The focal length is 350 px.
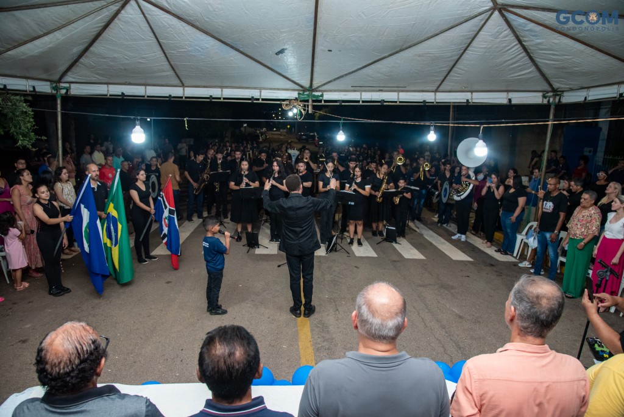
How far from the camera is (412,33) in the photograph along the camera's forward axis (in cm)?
633

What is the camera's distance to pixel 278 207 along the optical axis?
5160 millimetres

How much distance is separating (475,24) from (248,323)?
20.5 ft

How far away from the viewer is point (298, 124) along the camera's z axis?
120 ft

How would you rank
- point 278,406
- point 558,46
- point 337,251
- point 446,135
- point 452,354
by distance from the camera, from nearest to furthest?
point 278,406 < point 452,354 < point 558,46 < point 337,251 < point 446,135

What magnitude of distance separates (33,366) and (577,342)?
700 cm

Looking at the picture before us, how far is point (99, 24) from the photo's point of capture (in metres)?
6.28

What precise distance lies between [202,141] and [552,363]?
2539 cm

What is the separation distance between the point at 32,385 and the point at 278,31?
617cm

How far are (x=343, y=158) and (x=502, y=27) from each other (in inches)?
525

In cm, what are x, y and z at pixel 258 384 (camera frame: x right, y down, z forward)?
(-43, 142, 283)

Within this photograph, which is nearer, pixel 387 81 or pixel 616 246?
pixel 616 246

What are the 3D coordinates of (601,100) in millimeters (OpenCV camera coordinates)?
(6626, -2473, 8016)

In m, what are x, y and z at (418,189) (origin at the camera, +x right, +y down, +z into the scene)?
(3.11, -0.56, 10.27)

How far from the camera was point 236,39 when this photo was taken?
6.76 metres

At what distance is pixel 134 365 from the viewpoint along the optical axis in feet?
13.5

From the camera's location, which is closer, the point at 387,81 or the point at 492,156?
the point at 387,81

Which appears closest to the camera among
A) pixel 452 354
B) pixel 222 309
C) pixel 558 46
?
pixel 452 354

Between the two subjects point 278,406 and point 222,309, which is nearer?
point 278,406

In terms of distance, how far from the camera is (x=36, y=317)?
16.9ft

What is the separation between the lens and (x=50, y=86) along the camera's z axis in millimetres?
8906

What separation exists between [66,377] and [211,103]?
2569 centimetres

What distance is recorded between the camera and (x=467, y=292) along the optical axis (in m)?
6.45
